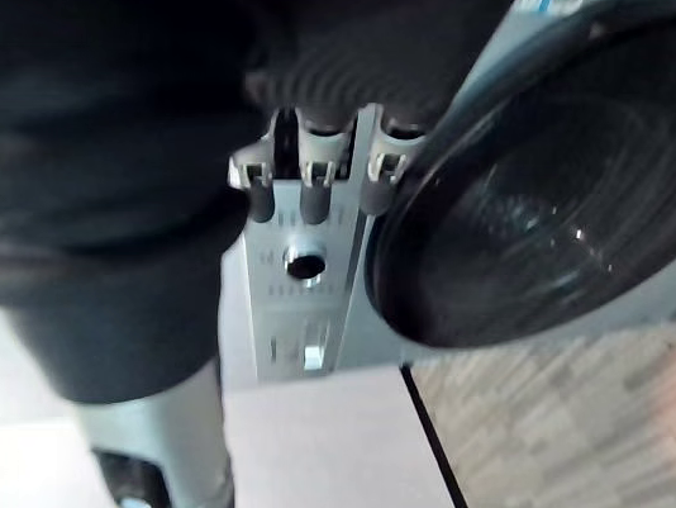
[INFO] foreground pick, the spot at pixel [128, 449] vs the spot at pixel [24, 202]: the spot at pixel [24, 202]
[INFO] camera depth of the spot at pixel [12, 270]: 42 millimeters
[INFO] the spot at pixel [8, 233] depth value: 41 millimeters
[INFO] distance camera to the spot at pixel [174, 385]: 58 millimeters
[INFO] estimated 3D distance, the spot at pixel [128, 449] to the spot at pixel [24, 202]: 43 millimeters
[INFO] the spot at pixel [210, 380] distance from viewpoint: 64 millimeters
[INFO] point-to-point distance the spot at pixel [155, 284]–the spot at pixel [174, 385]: 18 millimeters
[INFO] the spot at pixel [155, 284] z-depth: 52 millimeters
